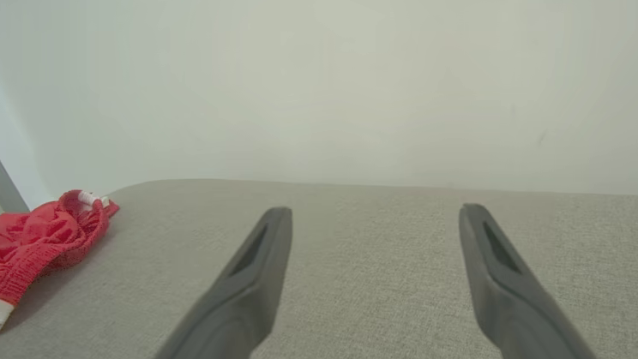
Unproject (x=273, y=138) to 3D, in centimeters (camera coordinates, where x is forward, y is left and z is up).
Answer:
(68.4, 6.8, 6.6)

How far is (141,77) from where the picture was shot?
2.565 feet

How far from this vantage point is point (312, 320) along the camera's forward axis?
25.7 centimetres

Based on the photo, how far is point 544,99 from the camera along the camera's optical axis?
451 millimetres

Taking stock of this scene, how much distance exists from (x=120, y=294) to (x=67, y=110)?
72.6 cm

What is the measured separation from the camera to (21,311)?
1.199ft

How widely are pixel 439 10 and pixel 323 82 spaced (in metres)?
0.187

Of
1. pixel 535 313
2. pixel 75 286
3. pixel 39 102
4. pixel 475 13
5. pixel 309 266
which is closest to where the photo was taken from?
pixel 535 313

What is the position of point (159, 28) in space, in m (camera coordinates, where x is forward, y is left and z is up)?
(0.714, 0.245, 0.236)

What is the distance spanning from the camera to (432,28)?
488 mm

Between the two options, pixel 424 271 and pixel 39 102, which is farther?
pixel 39 102

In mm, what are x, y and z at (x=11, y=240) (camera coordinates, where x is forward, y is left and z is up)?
(419, 277, -56)

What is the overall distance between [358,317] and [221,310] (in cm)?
18.2

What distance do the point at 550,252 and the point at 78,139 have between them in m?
0.964

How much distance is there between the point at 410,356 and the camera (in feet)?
0.693

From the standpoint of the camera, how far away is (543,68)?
0.439 m

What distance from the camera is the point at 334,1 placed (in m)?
0.540

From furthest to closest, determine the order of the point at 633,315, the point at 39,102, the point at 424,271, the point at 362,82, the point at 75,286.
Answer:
the point at 39,102, the point at 362,82, the point at 75,286, the point at 424,271, the point at 633,315

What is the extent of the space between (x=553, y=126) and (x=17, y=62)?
3.381 feet

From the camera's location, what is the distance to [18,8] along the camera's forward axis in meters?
0.881

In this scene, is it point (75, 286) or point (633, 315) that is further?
point (75, 286)

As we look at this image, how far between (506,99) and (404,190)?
0.587 feet

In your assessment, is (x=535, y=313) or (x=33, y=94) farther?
(x=33, y=94)
